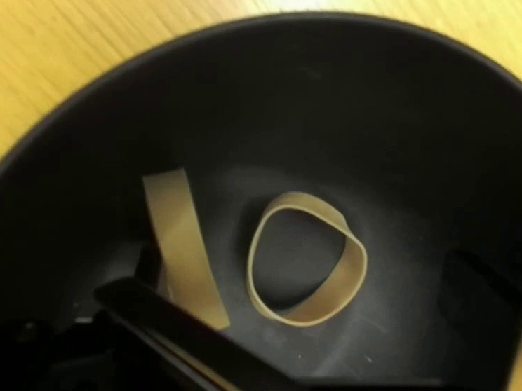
Q1. To place the smooth matt bowl located at (342, 107) at the tan strip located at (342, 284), would a person move it down or up in the picture? Format: JSON
A1. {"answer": "down"}

Q2. which way would the smooth matt bowl located at (342, 107) have to go, left or right, to be in the middle of the frame horizontally? Format: JSON
A2. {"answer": "left"}

Q3. In this gripper camera view, is the tan strip narrow enough to fit between fingers that open to 2.6 cm? Format: JSON
A3. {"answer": false}

